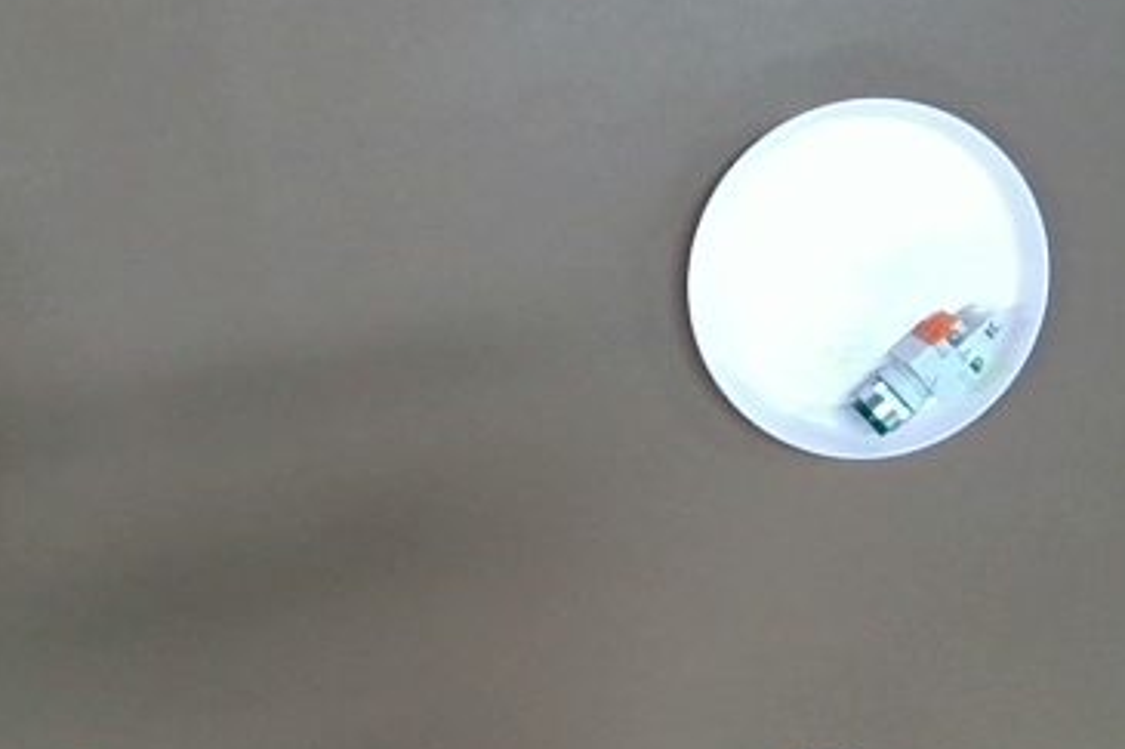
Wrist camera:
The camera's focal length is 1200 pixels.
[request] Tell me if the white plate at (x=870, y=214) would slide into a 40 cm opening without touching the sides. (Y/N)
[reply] Y
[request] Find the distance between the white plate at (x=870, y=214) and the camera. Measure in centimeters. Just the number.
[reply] 61.7
